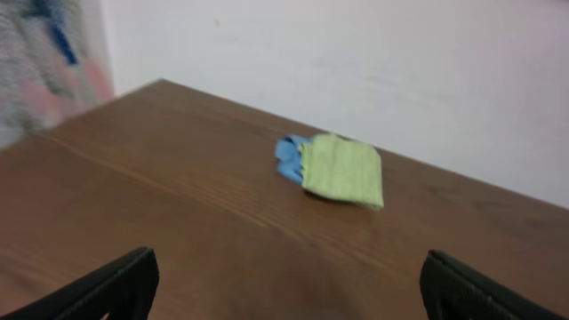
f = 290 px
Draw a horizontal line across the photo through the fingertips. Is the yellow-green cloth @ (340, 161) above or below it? above
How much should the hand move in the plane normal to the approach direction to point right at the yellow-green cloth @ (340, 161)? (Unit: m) right 0.096 m; down 0.155 m
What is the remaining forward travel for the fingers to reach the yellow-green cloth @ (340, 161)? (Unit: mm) 391 mm
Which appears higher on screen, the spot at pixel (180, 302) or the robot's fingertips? the robot's fingertips
